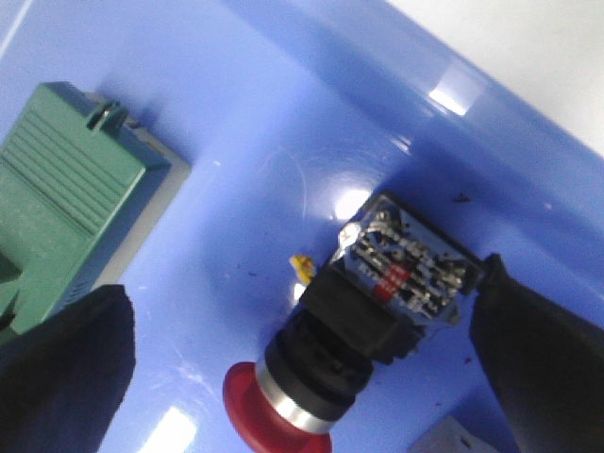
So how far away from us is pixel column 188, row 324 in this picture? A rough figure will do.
About 0.17 metres from the camera.
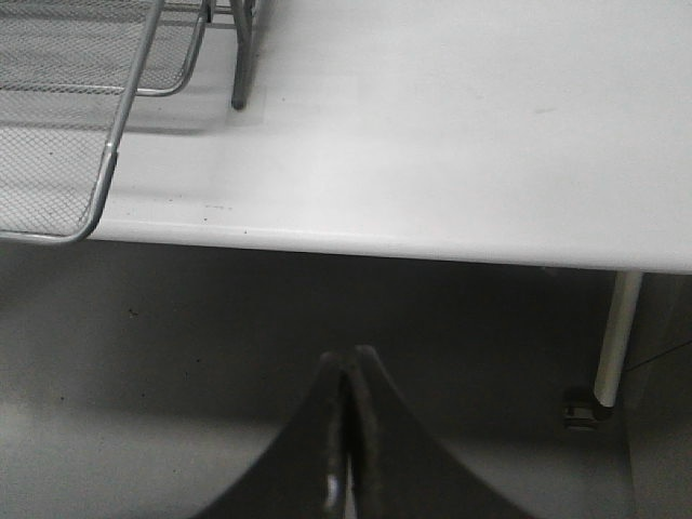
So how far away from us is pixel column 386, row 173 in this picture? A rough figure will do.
About 0.41 metres from the camera.
